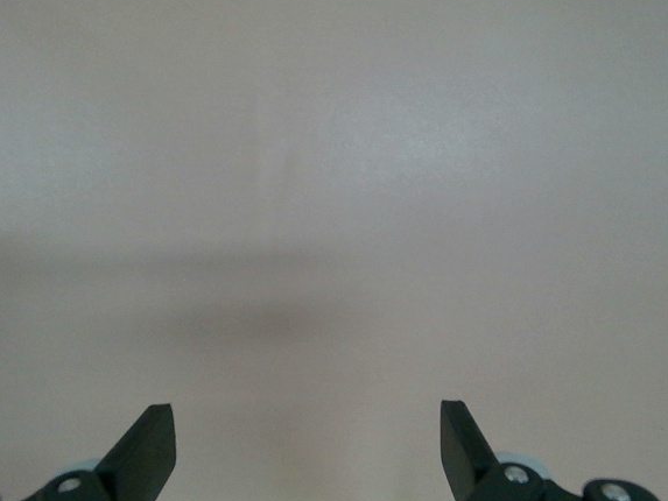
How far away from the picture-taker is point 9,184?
0.636 meters

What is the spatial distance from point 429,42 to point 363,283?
340 mm

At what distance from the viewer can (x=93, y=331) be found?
665 millimetres

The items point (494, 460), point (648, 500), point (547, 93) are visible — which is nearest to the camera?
point (648, 500)

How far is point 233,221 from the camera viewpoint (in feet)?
2.090

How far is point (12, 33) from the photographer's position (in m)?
0.606

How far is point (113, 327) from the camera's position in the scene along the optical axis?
664 mm

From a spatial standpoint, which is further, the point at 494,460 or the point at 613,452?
the point at 613,452

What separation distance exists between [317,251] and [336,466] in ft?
1.095

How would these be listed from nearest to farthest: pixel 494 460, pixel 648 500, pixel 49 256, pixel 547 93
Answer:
pixel 648 500 < pixel 494 460 < pixel 547 93 < pixel 49 256

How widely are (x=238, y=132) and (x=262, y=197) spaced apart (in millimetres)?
95

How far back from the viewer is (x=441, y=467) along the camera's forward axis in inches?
26.98

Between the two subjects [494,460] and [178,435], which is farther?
[178,435]

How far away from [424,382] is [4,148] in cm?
68.7

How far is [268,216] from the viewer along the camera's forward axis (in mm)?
635

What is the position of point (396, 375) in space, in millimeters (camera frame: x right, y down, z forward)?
(93, 185, 665)

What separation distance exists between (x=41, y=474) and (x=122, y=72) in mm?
620

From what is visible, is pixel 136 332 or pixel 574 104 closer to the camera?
pixel 574 104

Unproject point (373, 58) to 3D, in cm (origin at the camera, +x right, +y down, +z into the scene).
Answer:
(5.3, -25.8, 60.1)

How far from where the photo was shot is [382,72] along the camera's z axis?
603 millimetres

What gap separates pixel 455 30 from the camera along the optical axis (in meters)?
0.593

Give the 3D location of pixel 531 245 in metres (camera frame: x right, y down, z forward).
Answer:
(0.278, -0.007, 0.632)

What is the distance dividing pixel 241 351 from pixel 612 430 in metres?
0.566
